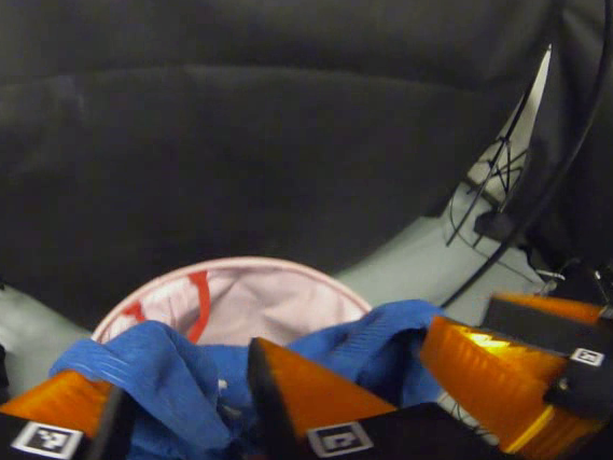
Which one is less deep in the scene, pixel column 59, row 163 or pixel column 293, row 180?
pixel column 59, row 163
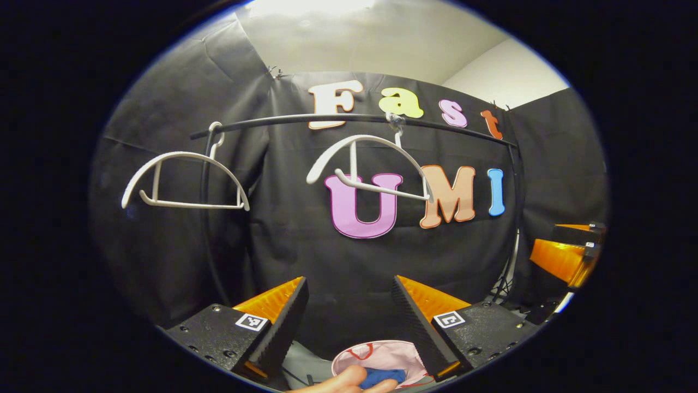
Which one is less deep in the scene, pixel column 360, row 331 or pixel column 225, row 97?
pixel column 225, row 97
